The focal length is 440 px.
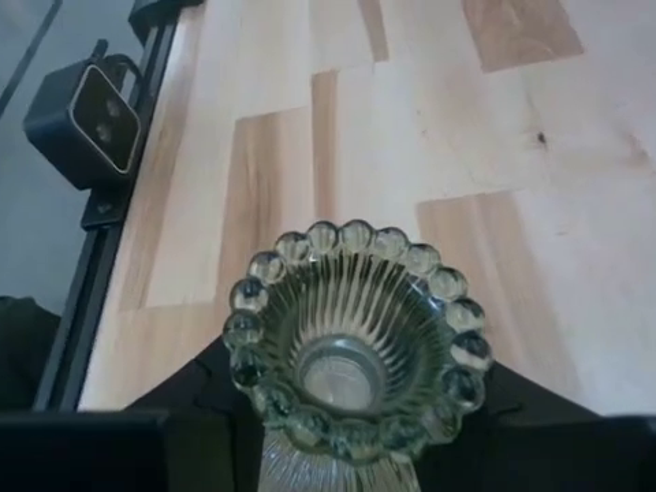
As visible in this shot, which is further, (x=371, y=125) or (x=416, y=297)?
(x=371, y=125)

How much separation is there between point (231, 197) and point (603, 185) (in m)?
0.157

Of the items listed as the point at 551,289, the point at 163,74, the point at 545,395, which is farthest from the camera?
the point at 163,74

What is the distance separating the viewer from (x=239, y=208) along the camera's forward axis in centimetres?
20.9

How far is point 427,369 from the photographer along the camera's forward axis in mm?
77

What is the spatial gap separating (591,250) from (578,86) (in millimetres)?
87

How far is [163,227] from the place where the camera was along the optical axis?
21.2 cm

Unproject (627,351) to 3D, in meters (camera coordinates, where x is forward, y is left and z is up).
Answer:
(0.149, -0.095, -0.034)

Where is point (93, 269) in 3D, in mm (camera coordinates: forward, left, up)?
(207, 114, -12)

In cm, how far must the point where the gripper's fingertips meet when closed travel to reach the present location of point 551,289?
9.5

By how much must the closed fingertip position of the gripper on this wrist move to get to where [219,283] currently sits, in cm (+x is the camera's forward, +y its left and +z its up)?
(7.9, 4.8, 0.3)

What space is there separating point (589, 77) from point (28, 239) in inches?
55.86

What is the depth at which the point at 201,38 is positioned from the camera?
29.4 cm

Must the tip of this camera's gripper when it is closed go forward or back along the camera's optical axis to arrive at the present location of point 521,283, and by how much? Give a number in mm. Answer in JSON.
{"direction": "forward", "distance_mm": 57}

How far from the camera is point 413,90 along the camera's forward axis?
229 mm

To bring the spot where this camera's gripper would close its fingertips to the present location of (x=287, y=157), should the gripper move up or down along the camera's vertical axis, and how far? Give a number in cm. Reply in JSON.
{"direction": "up", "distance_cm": 6.3}

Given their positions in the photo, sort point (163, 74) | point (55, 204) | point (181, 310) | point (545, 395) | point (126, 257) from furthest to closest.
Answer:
point (55, 204) → point (163, 74) → point (126, 257) → point (181, 310) → point (545, 395)

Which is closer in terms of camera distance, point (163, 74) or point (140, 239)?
point (140, 239)

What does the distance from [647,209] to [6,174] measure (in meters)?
1.743

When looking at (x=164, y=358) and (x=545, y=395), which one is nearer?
(x=545, y=395)

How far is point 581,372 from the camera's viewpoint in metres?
0.148

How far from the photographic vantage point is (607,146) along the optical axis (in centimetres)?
19.1

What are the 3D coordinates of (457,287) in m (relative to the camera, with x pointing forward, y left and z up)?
(0.080, -0.022, -0.007)

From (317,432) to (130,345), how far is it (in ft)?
0.460

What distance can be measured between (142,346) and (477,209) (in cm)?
14.9

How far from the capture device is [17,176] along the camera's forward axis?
54.74 inches

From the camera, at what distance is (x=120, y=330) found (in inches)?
7.30
